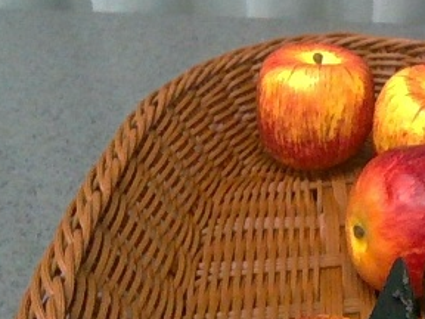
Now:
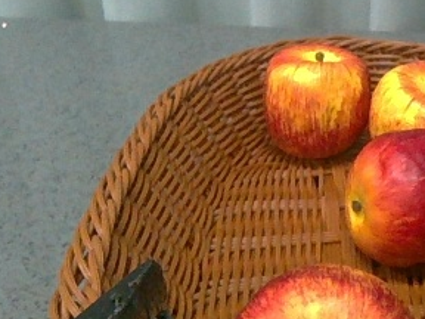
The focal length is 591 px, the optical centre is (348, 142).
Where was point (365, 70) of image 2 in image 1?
[368, 72]
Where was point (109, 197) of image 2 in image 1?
[78, 226]
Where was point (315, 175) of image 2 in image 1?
[313, 187]
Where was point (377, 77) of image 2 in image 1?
[381, 78]
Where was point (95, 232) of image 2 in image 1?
[58, 271]
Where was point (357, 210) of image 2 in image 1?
[360, 236]
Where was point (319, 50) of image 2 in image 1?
[317, 51]
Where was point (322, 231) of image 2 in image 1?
[320, 253]
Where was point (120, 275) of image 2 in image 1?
out of view
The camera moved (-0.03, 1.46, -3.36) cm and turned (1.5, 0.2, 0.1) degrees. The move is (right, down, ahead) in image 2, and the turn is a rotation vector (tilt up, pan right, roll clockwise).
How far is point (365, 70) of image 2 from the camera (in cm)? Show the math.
Match in image 1: (368, 72)
Lens distortion: small
With the camera's turn undone = (368, 72) rotated by (-1.5, -0.2, -0.1) degrees = (366, 88)
Disparity in y = 88 − 70 = 18 px
Pixels from centre = 88 − 142 = -54 px
Depth = (focal length × move down − pixels from centre × move ahead) ÷ disparity = (591 × 1.46 − (-54) × (-3.36)) ÷ 18 = (862.86 − 181.44) ÷ 18 = 681.42 ÷ 18 = 37.9 cm
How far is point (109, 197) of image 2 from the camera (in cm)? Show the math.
Match in image 1: (78, 226)
Lens distortion: small
With the camera's turn undone = (78, 226) rotated by (-1.5, -0.2, -0.1) degrees = (75, 242)
Disparity in y = 242 − 197 = 45 px
Pixels from centre = 242 − 142 = 100 px
Depth = (focal length × move down − pixels from centre × move ahead) ÷ disparity = (591 × 1.46 − 100 × (-3.36)) ÷ 45 = (862.86 − (-336)) ÷ 45 = 1198.86 ÷ 45 = 26.6 cm
